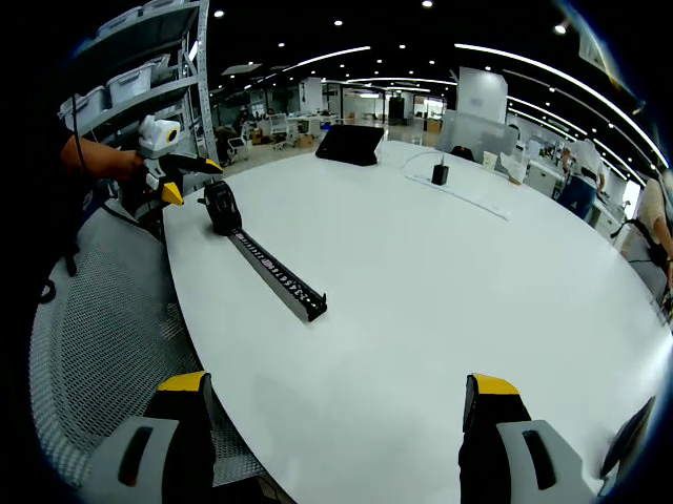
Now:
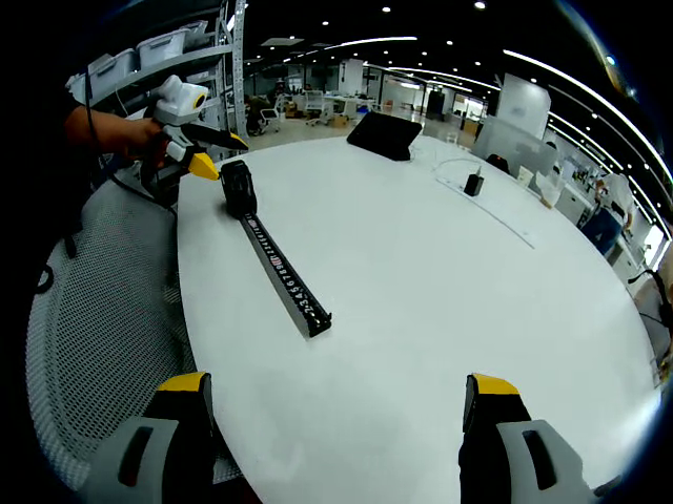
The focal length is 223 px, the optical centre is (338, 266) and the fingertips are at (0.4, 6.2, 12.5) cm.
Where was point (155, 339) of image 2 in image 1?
[157, 345]
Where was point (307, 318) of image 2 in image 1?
[304, 304]
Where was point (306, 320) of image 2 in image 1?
[303, 306]
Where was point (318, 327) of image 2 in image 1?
[315, 309]
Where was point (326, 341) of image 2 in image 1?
[325, 325]
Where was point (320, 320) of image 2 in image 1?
[316, 304]
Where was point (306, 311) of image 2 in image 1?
[302, 298]
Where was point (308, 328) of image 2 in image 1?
[306, 312]
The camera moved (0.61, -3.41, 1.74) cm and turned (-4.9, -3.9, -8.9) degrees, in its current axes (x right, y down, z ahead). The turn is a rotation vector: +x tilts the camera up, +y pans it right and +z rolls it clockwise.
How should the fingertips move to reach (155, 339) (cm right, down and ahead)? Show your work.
Match in image 1: (157, 345)
Lens distortion: too large to triangulate
Depth by eye ~ 16.7 cm
Right of the camera ~ -19.4 cm
Down from the camera ~ 7.7 cm
Offset = (right, down, depth) - fingertips = (-19.4, 7.7, 16.7) - (0.4, 6.2, 12.5) = (-19.8, 1.5, 4.2) cm
If I closed now, would that point be between the fingertips? no
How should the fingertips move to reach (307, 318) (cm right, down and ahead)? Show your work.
Match in image 1: (304, 304)
Lens distortion: small
Corrected for the turn = (304, 304) rotated by (4.9, 3.9, 8.9) degrees = (316, 280)
Disparity in y = 280 - 318 = -38 px
Pixels from centre = 280 - 266 = 14 px
Depth = (focal length * move down - pixels from centre * move ahead) / disparity = (223 * (-3.41) - 14 * 1.74) / (-38) = (-760.43 - 24.36) / (-38) = -784.79 / (-38) = 20.7 cm
Right of the camera = (x - centre x) * depth / focal length = (307 - 338) * 20.7 / 223 = -2.9 cm
Down from the camera = (y - centre y) * depth / focal length = (318 - 266) * 20.7 / 223 = 4.8 cm
Offset = (right, down, depth) - fingertips = (-2.9, 4.8, 20.7) - (0.4, 6.2, 12.5) = (-3.3, -1.4, 8.2) cm
If I closed now, would that point be between the fingertips? no
